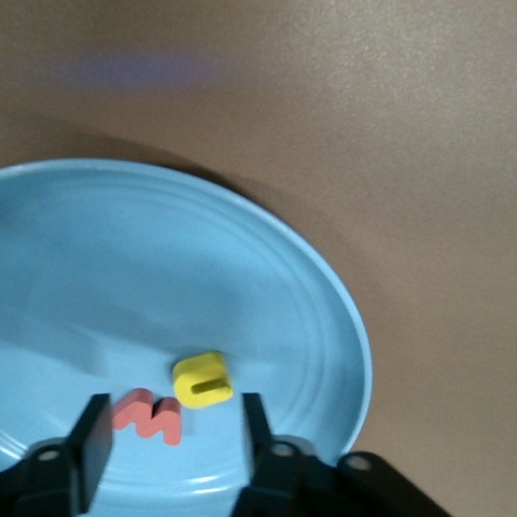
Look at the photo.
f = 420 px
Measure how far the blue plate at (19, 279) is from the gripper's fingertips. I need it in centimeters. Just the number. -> 8.0
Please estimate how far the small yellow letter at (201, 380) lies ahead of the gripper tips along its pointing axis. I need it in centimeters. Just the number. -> 0.8
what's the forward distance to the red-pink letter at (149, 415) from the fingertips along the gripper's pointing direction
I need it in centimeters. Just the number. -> 2.4
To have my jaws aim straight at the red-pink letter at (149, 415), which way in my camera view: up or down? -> down
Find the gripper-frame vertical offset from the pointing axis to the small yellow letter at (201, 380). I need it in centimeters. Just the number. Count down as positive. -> -1.0
